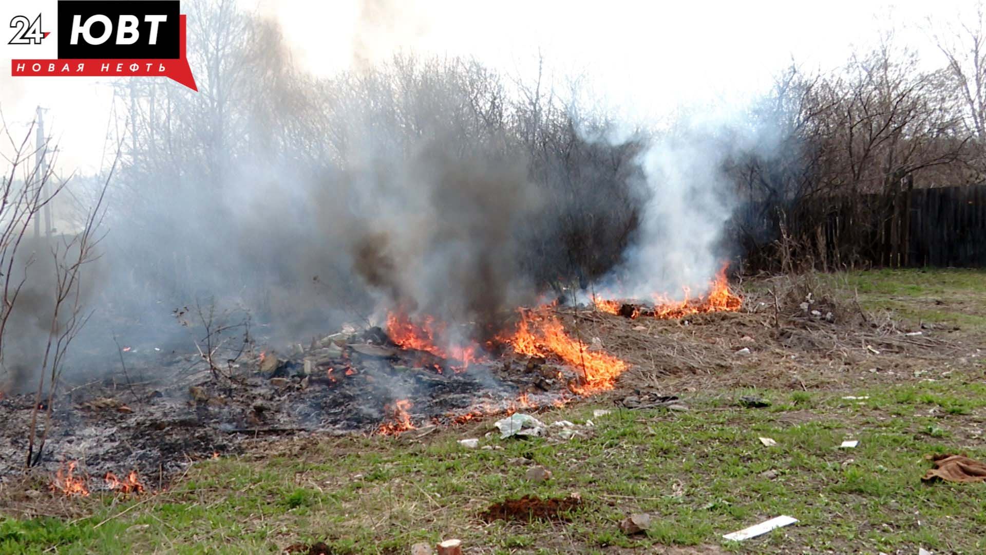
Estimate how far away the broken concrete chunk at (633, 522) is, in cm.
365.8
